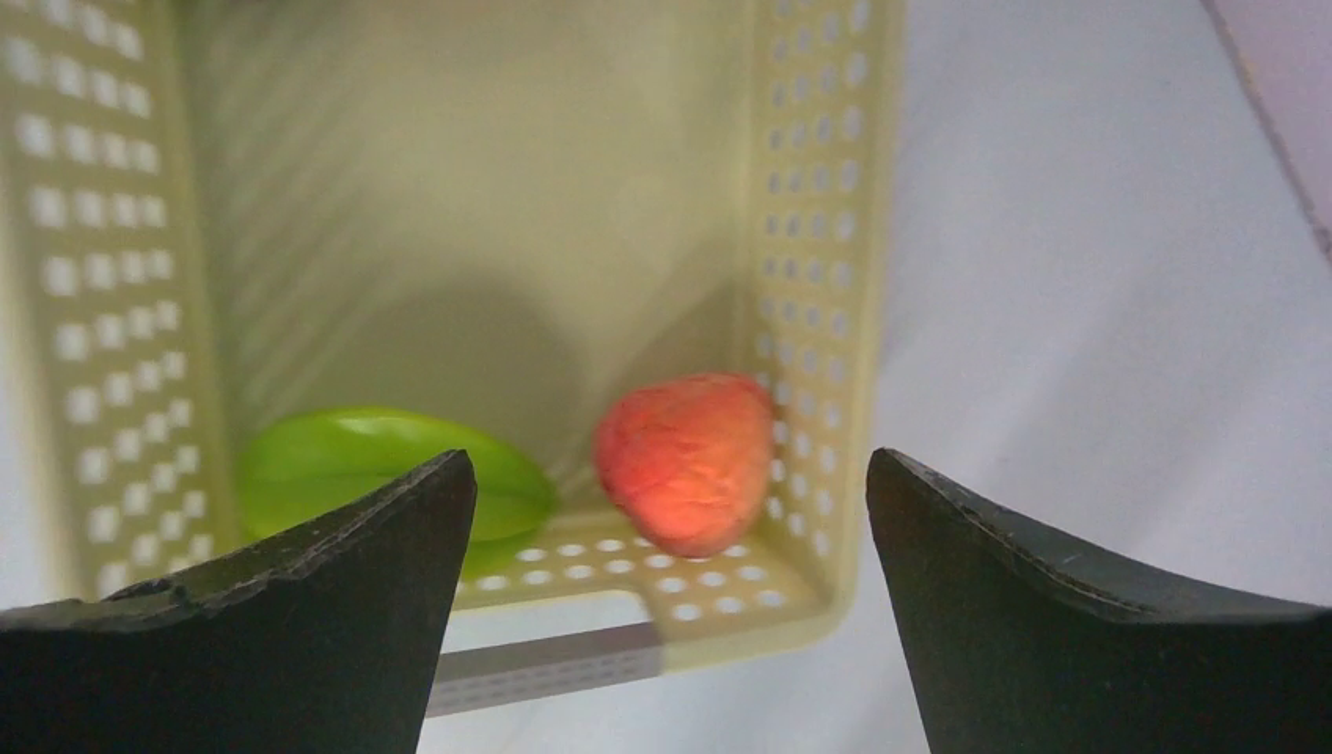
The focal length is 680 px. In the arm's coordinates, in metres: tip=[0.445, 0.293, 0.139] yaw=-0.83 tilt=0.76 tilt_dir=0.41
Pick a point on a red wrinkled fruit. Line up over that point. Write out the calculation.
Red wrinkled fruit: pixel (682, 454)
Going straight down, the gripper lands at: (580, 374)
Error right in the image ~ 0.023 m
Error up in the image ~ -0.018 m
Image right, in the arm's axes = (cos(yaw), sin(yaw)) = (cos(-0.83), sin(-0.83)) = (0.675, -0.738)
Image up, in the arm's axes = (-sin(yaw), cos(yaw)) = (0.738, 0.675)
Move = error right * image right + error up * image up = 0.023 * (0.675, -0.738) + (-0.018) * (0.738, 0.675) = (0.002, -0.029) m
Target = tip + move = (0.445, 0.293) + (0.002, -0.029) = (0.447, 0.264) m
Distance to move = sqrt(0.002**2 + (-0.029)**2) = 0.029 m
Already lined up (within 0.02 m)? 0.029 >= 0.02, so no
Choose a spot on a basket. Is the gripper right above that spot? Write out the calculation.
Basket: pixel (473, 212)
Going straight down, the gripper lands at: (580, 374)
Error right in the image ~ -0.037 m
Error up in the image ~ 0.059 m
Image right, in the arm's axes = (cos(yaw), sin(yaw)) = (cos(-0.83), sin(-0.83)) = (0.675, -0.738)
Image up, in the arm's axes = (-sin(yaw), cos(yaw)) = (0.738, 0.675)
Move = error right * image right + error up * image up = -0.037 * (0.675, -0.738) + 0.059 * (0.738, 0.675) = (0.019, 0.067) m
Target = tip + move = (0.445, 0.293) + (0.019, 0.067) = (0.464, 0.360) m
Distance to move = sqrt(0.019**2 + 0.067**2) = 0.070 m
Lined up (within 0.02 m)? 0.070 >= 0.02, so no
